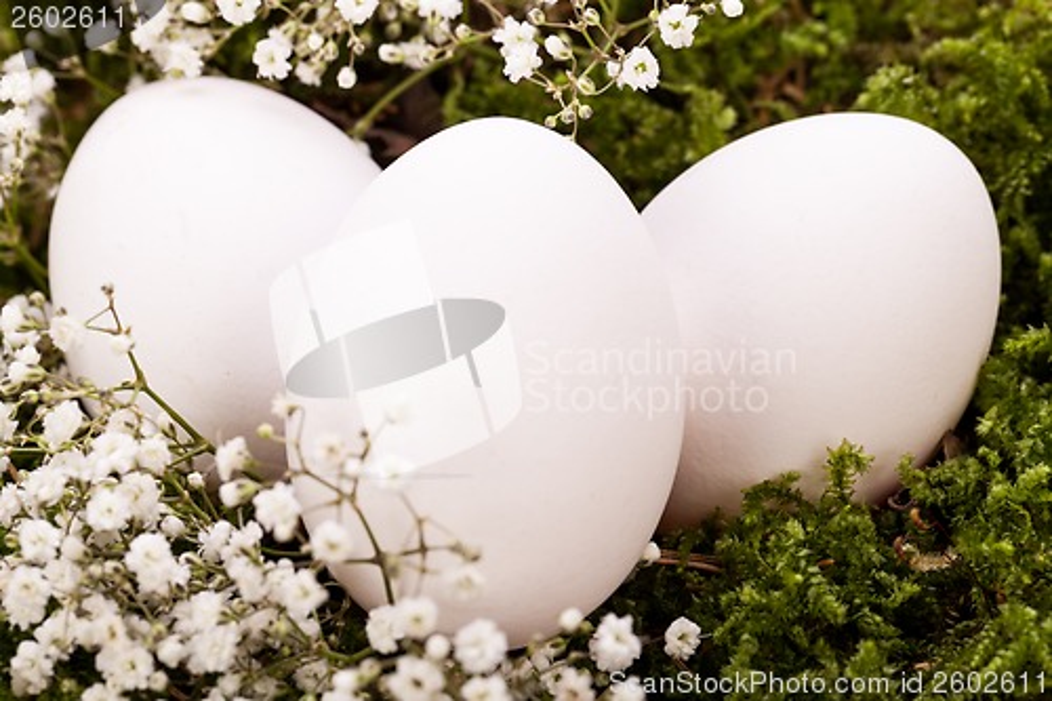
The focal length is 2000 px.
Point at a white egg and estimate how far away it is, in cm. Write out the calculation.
Position in the image: (491, 371)
Edge pixels: (453, 131), (537, 632)
Apparent size = √((537 - 453)² + (632 - 131)²) = 508 px
Actual size ≈ 5.8 cm
Distance = focal length × actual size / apparent size = 2000 × 5.8 / 508 = 22.8 cm
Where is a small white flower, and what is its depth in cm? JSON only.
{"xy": [154, 565], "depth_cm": 21.9}
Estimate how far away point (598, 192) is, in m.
0.24
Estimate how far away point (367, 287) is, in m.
0.23
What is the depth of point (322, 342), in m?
0.23
